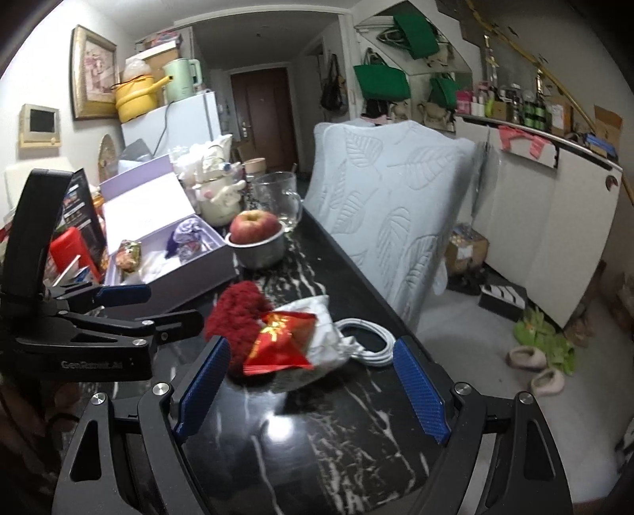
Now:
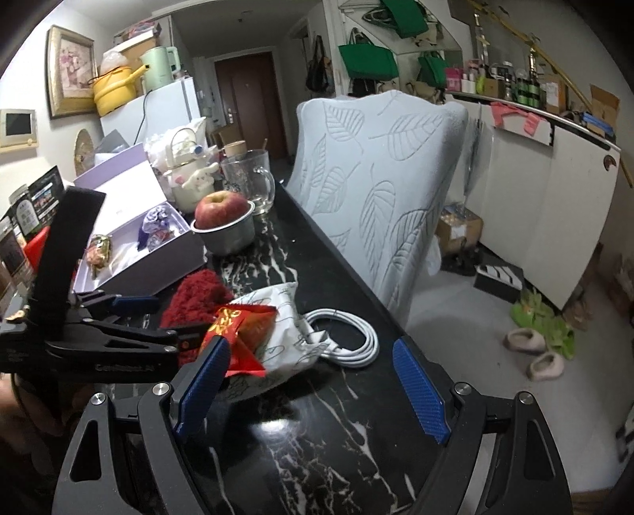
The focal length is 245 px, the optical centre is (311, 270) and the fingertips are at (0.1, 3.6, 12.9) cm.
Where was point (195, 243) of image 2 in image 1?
[228, 256]
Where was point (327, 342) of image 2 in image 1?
[356, 345]
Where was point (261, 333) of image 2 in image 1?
[306, 335]
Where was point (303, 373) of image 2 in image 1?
[336, 370]
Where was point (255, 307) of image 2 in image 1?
[299, 314]
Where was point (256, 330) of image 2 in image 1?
[303, 333]
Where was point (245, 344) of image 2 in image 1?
[296, 343]
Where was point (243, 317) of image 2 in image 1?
[292, 321]
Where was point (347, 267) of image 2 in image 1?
[368, 284]
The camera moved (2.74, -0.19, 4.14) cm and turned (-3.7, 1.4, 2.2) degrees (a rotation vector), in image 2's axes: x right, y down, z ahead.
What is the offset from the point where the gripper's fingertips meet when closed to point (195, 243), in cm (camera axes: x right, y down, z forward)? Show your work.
Same point in image 1: (228, 256)
Lens distortion: too large to triangulate
Estimated depth ≈ 31.0 cm
Right of the camera ≈ -16.1 cm
Down from the camera ≈ -3.7 cm
From the fingertips = (right, down, depth) - fingertips = (-16.1, -3.7, 31.0) - (0.1, 3.6, 12.9) = (-16.2, -7.3, 18.1) cm
Is that point where the fingertips would close? no
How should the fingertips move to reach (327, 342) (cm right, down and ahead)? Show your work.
Same point in image 1: (356, 345)
Lens distortion: small
Without the rotation = (356, 345) rotated by (3.7, -1.4, -2.2) degrees = (352, 326)
Disparity in x = 352 - 327 = 25 px
Pixels from centre = 352 - 311 = 41 px
Depth = (focal length * move right - pixels from centre * move ahead) / disparity = (245 * 2.74 - 41 * 4.14) / 25 = (671.3 - 169.74) / 25 = 501.56 / 25 = 20.1 cm
Right of the camera ≈ 1.4 cm
Down from the camera ≈ 6.1 cm
From the fingertips = (right, down, depth) - fingertips = (1.4, 6.1, 20.1) - (0.1, 3.6, 12.9) = (1.3, 2.5, 7.2) cm
Is that point where the fingertips would close? no
